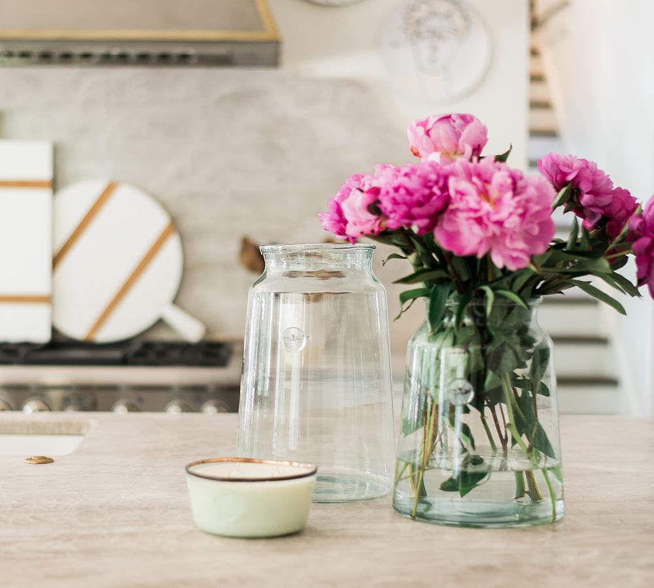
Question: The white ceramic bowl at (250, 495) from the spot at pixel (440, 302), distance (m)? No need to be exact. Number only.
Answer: 0.26

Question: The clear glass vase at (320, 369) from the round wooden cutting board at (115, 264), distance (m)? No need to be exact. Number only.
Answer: 2.31

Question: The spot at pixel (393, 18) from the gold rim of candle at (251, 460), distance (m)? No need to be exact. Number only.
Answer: 2.55

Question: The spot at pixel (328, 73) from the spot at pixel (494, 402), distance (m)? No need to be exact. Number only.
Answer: 2.50

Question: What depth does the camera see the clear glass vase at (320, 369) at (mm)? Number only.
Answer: 1329

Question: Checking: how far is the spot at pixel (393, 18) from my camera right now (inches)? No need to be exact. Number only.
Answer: 142

